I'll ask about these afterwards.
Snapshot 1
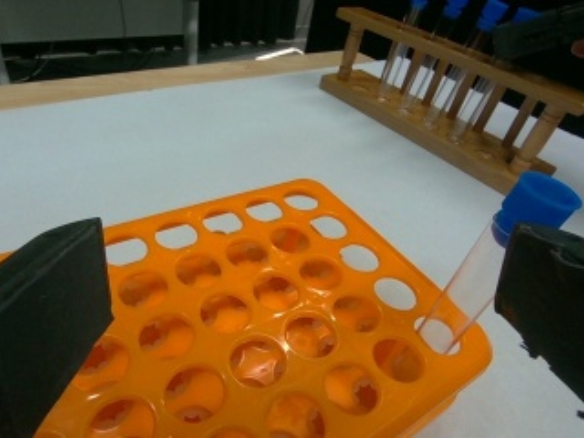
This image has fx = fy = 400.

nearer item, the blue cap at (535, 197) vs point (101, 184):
the blue cap at (535, 197)
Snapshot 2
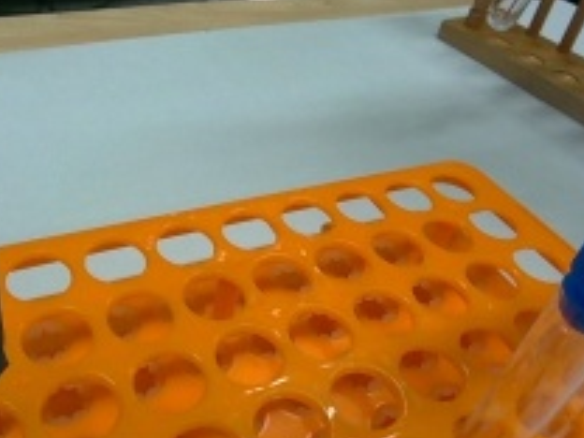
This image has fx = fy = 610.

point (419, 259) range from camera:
8.3 inches
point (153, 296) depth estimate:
6.8 inches
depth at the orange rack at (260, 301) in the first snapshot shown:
6.2 inches
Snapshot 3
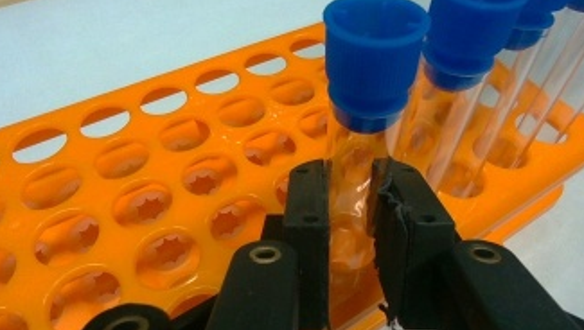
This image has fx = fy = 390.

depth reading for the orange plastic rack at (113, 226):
4.6 inches
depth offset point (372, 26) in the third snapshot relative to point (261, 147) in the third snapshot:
-3.1 inches
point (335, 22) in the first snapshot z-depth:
57.6 inches
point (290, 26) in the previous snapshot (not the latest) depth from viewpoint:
18.3 inches
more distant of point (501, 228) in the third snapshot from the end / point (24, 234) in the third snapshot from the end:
point (24, 234) in the third snapshot from the end
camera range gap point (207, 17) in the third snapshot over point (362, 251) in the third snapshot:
8.2 inches
